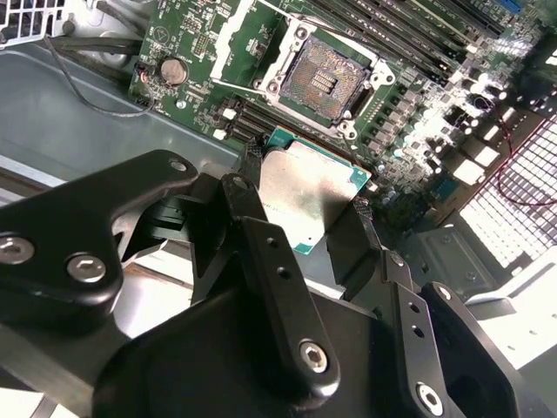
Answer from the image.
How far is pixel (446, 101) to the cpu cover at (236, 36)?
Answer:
~18.6 centimetres.
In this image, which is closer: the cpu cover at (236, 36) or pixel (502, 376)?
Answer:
Pixel (502, 376).
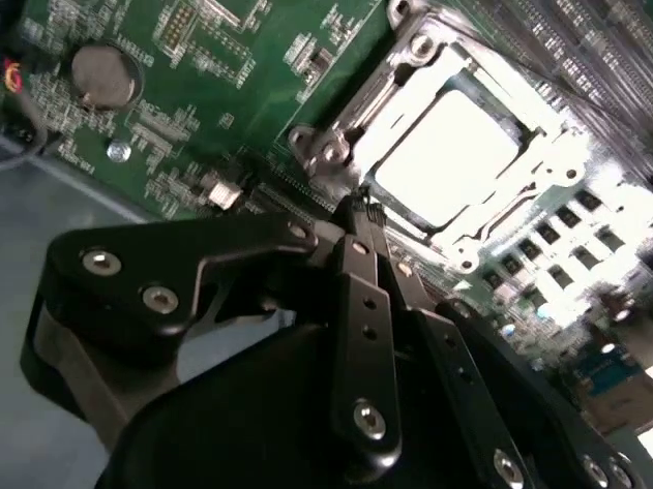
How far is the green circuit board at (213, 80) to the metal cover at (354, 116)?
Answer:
~5.1 centimetres.
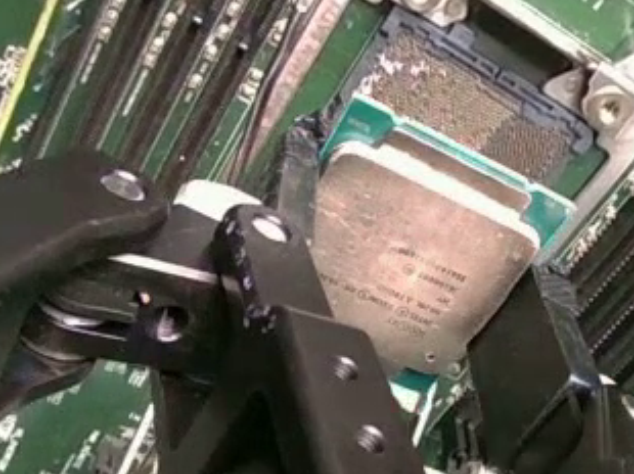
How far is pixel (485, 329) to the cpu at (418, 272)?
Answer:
~1.8 centimetres.
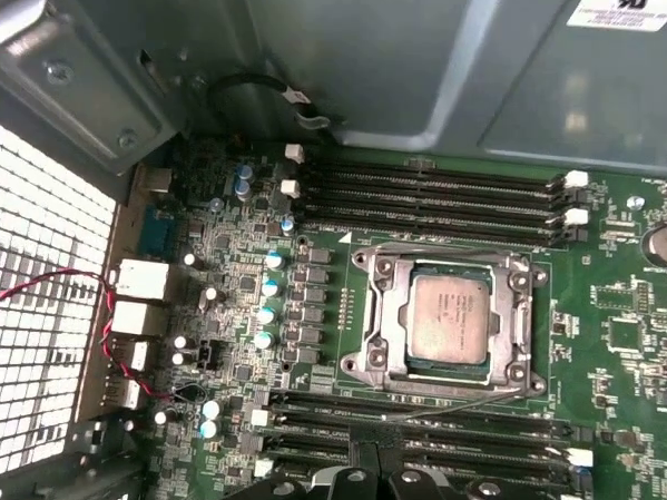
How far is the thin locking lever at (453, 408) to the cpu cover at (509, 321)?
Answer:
~5.1 centimetres.
